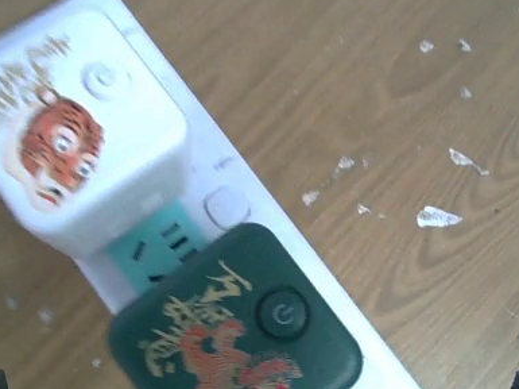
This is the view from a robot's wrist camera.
**Question:** In a horizontally flipped copy of this photo, is the white charger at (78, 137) to the left or right of the round power button at (282, 311)? Return JSON.
**Answer:** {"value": "right"}

**Question:** To centre the white charger in the frame, would a right or left pan of the camera help? Return JSON.
**Answer:** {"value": "left"}

**Question:** If a label said the round power button at (282, 311) is shorter than the white charger, would the label be inaccurate? Return JSON.
**Answer:** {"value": "no"}

**Question:** If the round power button at (282, 311) rested centered on top of the white charger, would it hide the white charger from a camera looking straight down? Return JSON.
**Answer:** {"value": "no"}

**Question:** In standard image coordinates, where y grows downward, which of the white charger or the round power button at (282, 311) has the larger y value? Return JSON.
**Answer:** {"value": "the round power button"}

